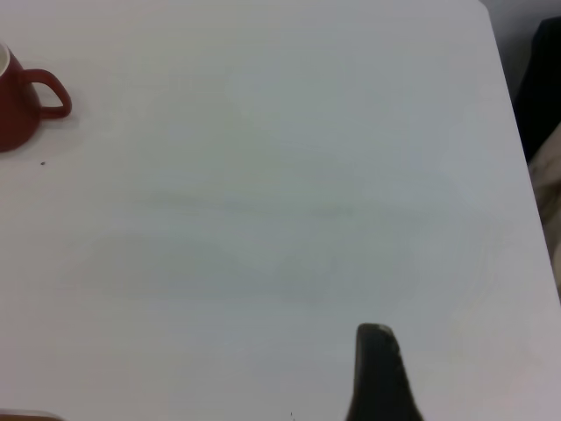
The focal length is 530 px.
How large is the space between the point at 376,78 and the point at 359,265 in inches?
9.16

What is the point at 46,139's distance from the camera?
52.4 centimetres

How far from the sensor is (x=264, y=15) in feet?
2.084

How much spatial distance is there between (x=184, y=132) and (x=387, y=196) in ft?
0.698

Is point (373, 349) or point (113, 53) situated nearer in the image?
point (373, 349)

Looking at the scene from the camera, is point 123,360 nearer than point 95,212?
Yes

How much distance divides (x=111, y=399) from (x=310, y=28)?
0.453m

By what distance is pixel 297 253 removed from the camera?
479mm

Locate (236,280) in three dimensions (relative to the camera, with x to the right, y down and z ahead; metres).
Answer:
(-0.034, 0.057, 0.463)

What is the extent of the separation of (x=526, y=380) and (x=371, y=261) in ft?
0.509

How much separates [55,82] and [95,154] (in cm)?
7.4

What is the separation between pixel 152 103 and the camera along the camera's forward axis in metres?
0.556

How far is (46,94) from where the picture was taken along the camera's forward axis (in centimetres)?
54.8

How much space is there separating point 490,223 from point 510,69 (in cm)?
46.5

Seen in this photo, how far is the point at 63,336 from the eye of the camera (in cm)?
42.9

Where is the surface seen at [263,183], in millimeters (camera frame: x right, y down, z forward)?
(-12, -30, 515)

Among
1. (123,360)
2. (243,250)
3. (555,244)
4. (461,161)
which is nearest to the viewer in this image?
(123,360)

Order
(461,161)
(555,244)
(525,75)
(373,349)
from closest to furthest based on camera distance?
(373,349), (461,161), (555,244), (525,75)

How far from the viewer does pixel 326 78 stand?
591 millimetres

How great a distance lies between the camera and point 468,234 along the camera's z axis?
0.501 metres

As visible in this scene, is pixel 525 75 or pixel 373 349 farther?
pixel 525 75

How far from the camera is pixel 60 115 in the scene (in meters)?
0.528

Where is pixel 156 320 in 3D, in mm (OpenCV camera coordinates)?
(-98, 87, 440)
